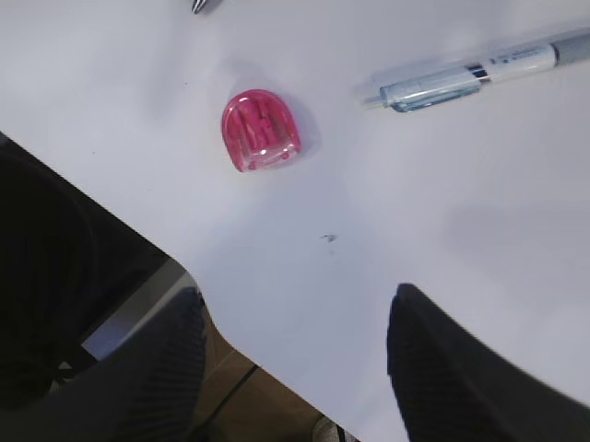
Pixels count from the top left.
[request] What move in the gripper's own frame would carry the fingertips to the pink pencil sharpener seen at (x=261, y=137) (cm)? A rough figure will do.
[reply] 1 left / 1 up / 12 forward
